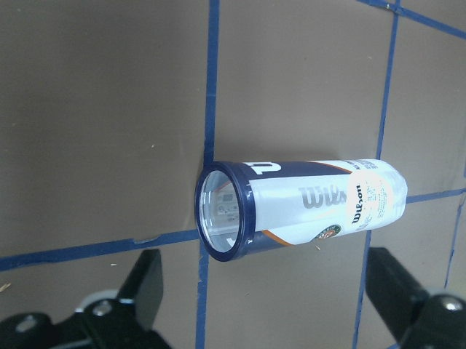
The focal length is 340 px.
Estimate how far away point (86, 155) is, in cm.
24.3
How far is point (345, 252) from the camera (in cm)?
42.4
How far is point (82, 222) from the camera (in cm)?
24.9
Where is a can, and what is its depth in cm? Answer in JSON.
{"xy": [264, 205], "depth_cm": 24.4}
